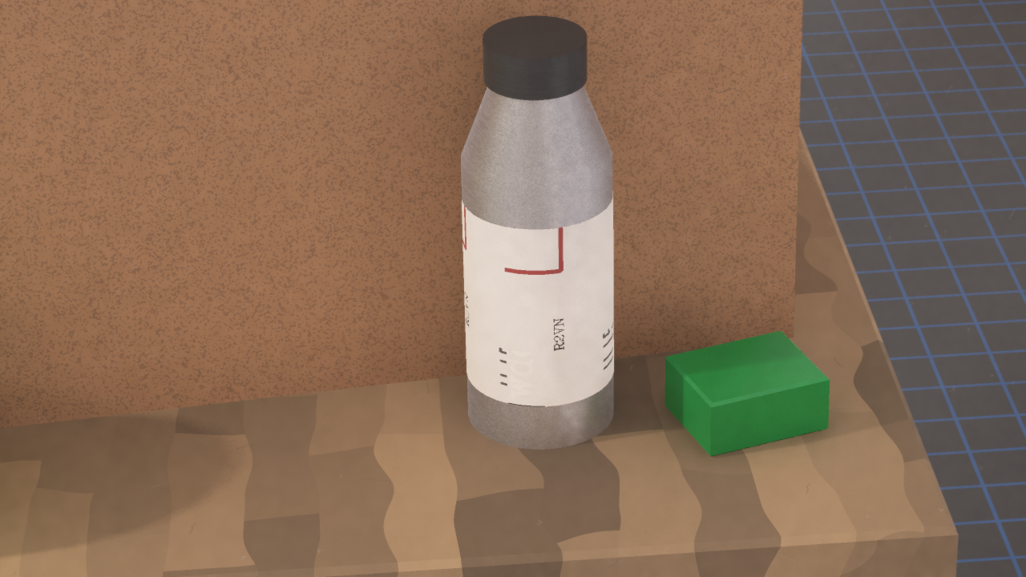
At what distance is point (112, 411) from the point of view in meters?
0.967

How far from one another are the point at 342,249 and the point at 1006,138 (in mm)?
2364

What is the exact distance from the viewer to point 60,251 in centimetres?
93.8

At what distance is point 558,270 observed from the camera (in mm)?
917

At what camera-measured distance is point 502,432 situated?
94.7 centimetres

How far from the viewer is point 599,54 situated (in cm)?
94.1

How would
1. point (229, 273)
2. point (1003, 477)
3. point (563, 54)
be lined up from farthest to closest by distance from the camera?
point (1003, 477)
point (229, 273)
point (563, 54)

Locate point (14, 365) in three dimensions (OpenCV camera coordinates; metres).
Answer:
(-0.151, 0.023, 0.953)

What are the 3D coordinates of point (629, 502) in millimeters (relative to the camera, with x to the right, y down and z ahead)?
(34, 62, 919)

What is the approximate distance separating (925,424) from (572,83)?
1897 millimetres

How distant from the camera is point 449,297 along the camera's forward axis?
3.185ft

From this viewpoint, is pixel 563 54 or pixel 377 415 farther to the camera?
pixel 377 415

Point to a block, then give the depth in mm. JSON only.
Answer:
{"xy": [746, 393], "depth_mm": 936}

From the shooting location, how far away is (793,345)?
3.149ft

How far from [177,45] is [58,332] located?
0.100m

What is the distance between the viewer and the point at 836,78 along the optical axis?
3.382 m

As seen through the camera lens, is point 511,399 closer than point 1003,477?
Yes

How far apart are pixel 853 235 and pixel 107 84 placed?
2199 millimetres
